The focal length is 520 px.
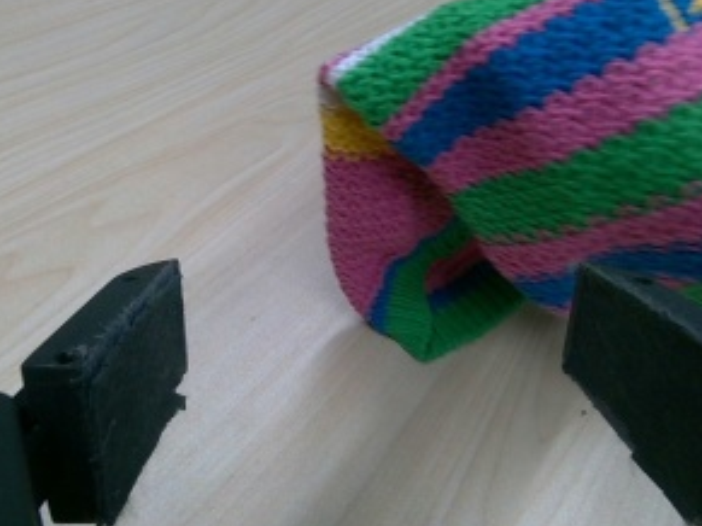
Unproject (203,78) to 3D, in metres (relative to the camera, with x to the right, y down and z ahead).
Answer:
(-0.083, -0.103, 0.287)

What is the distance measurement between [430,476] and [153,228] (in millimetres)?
141

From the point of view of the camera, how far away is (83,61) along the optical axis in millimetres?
282

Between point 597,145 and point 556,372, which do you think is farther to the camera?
point 556,372

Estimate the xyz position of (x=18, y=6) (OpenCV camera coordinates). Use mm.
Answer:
(-208, -161, 312)

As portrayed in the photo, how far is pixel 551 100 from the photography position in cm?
11.7

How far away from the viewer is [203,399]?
166 mm

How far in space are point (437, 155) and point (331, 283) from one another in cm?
8.5

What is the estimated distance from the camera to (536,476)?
0.545ft

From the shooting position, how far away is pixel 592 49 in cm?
11.4

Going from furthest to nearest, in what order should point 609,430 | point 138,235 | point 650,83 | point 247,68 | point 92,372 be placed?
point 247,68 → point 138,235 → point 609,430 → point 650,83 → point 92,372

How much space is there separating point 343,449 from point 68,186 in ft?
0.526

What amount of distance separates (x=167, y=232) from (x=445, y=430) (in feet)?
0.429

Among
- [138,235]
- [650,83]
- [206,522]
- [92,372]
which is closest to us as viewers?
[92,372]

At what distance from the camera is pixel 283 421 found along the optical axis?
0.543 feet

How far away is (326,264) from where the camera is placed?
0.212m

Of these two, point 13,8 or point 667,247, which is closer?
point 667,247

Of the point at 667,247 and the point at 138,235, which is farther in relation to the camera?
the point at 138,235

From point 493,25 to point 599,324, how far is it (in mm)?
70

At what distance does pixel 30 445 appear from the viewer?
0.215 feet

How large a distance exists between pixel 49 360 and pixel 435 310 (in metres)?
0.139

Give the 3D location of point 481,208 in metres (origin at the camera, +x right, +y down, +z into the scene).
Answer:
(0.034, -0.014, 0.138)

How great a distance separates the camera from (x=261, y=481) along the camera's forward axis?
0.153 m
